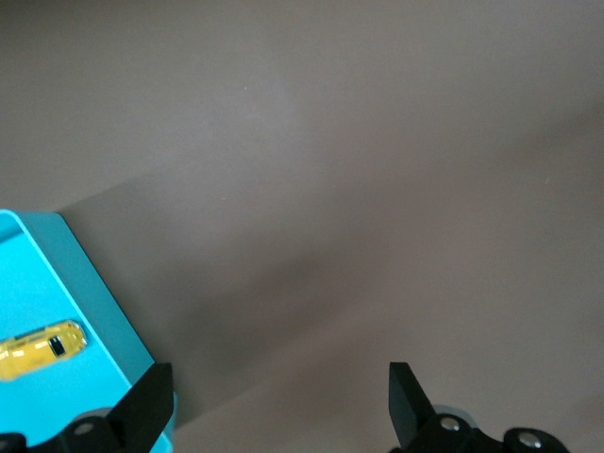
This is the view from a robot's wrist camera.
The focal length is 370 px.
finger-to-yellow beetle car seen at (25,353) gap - 17 inches
